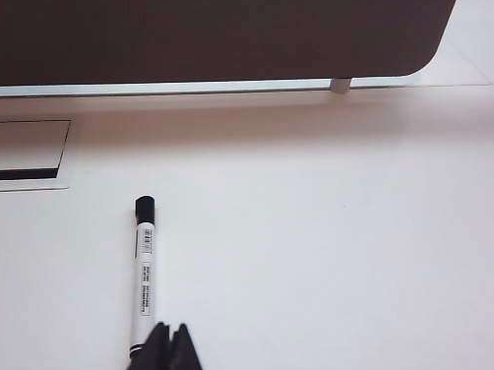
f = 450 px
[request] Compared with the black cap at column 145, row 204, does the marker at column 143, row 323 have more room between it and the photo's bottom edge? Return JSON.
[reply] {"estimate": "no"}
[request] Turning the image 90 degrees counterclockwise, in which half would the marker at column 143, row 323 land, bottom or top? Return JSON.
[reply] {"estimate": "bottom"}
[request] If horizontal pixel positions are counted from the image's left edge, is the marker at column 143, row 323's value larger or smaller than the gripper's? Return JSON.
[reply] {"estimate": "smaller"}
[request] If a pan meant to centre the black cap at column 145, row 204 went the wrong way, which edge of the view would the black cap at column 145, row 204 drift toward, right or left? Return JSON.
[reply] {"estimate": "left"}
[request] If the black cap at column 145, row 204 were dragged vertically to the bottom of the photo, would the bottom-left quarter contain it? Return JSON.
[reply] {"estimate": "yes"}
